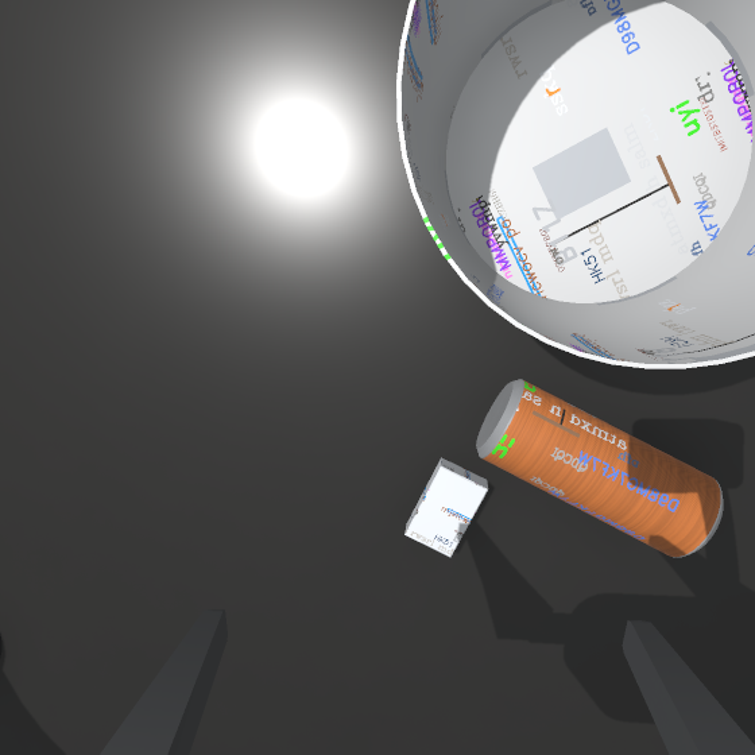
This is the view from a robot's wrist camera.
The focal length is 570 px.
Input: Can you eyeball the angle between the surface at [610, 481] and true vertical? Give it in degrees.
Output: 87 degrees.
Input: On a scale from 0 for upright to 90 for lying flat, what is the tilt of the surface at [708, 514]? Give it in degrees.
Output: 67 degrees.
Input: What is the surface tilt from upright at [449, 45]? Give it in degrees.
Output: 9 degrees.
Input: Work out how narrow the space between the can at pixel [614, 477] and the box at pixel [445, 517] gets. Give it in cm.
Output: 2.0 centimeters.
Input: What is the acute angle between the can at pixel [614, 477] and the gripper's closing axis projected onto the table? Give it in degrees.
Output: 26 degrees.
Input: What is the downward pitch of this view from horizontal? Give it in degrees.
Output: 77 degrees.
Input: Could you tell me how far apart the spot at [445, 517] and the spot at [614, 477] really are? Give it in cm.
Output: 10.7 centimeters.
